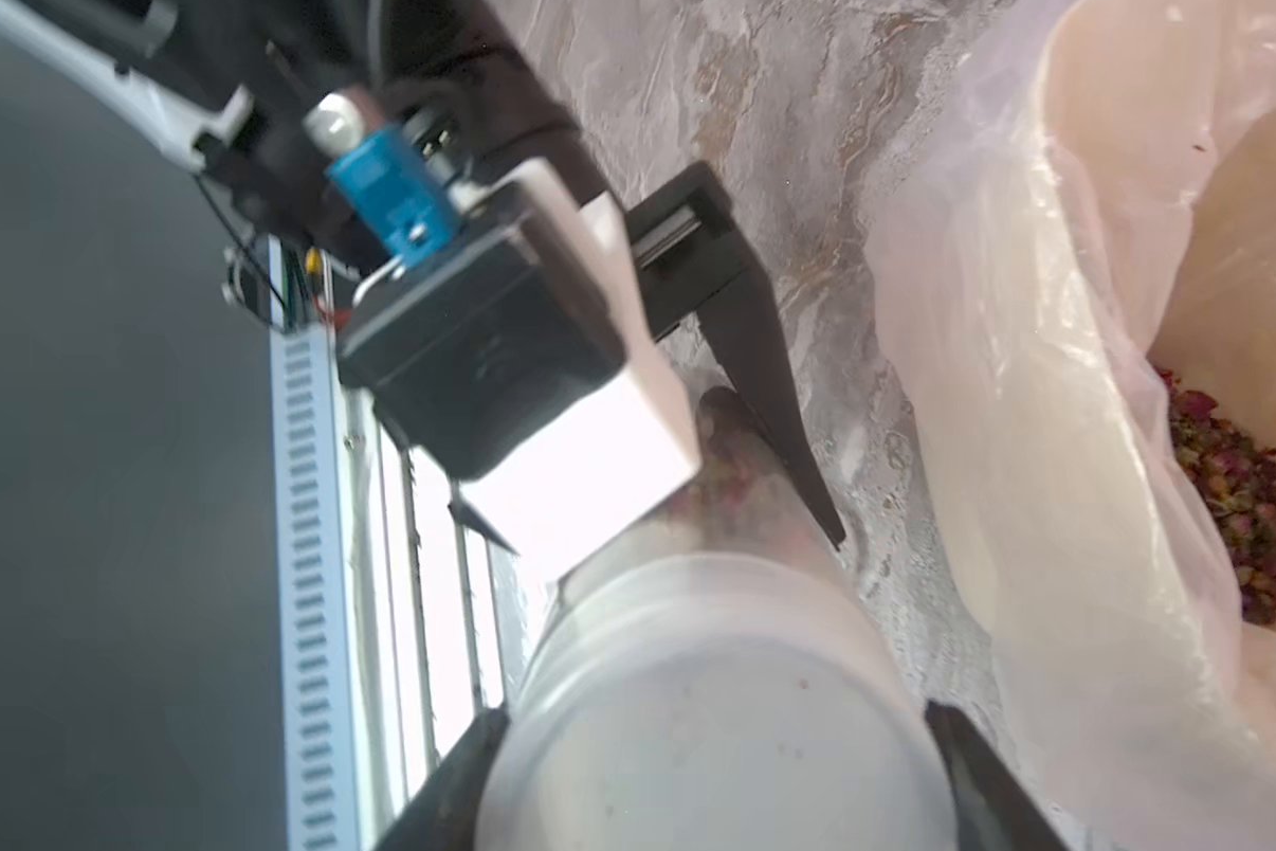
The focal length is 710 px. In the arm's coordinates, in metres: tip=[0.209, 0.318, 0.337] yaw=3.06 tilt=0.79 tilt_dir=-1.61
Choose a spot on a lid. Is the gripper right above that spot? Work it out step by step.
Lid: pixel (713, 835)
Going straight down, the gripper lands at: (712, 753)
Gap right in the picture: about 0.001 m
Gap up in the picture: about -0.004 m
Picture right, in the arm's axes = (cos(yaw), sin(yaw)) = (cos(3.06), sin(3.06)) = (-0.997, 0.082)
Picture up, in the arm's axes = (-sin(yaw), cos(yaw)) = (-0.082, -0.997)
Move = gap right * picture right + gap up * picture up = 0.001 * (-0.997, 0.082) + (-0.004) * (-0.082, -0.997) = (-0.001, 0.004) m
New position = tip + move = (0.209, 0.318) + (-0.001, 0.004) = (0.208, 0.322) m
Distance to move = sqrt((-0.001)^2 + 0.004^2) = 0.004 m
Lined up (within 0.02 m)? 0.004 < 0.02, so yes
